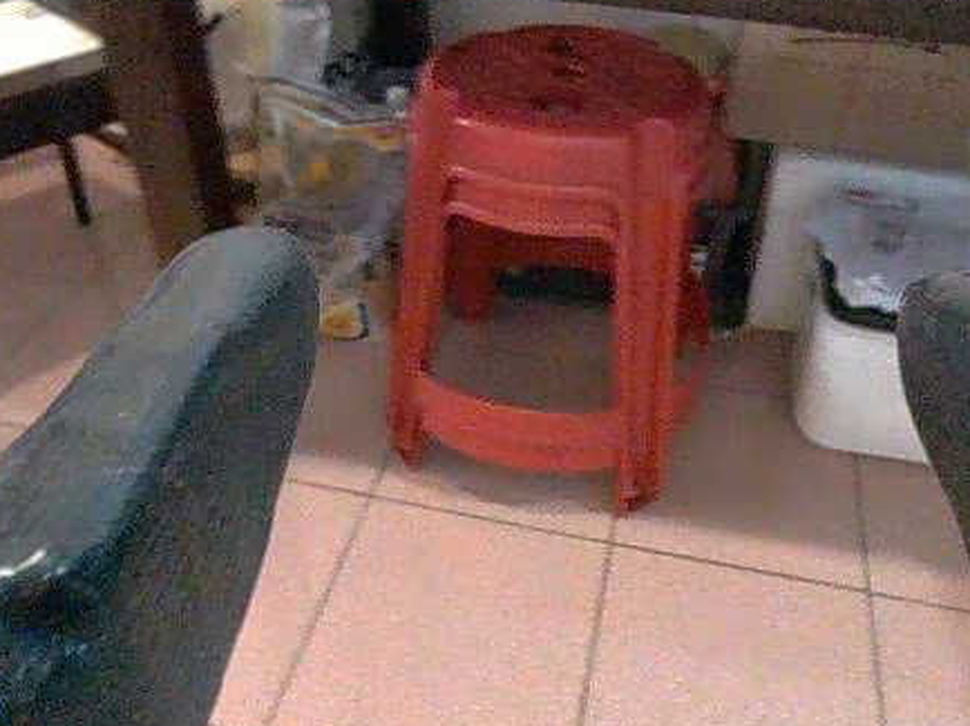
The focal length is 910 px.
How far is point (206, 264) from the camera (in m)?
0.086
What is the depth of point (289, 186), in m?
1.201
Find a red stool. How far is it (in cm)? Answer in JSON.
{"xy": [564, 139], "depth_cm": 85.2}
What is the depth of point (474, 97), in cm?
90.6
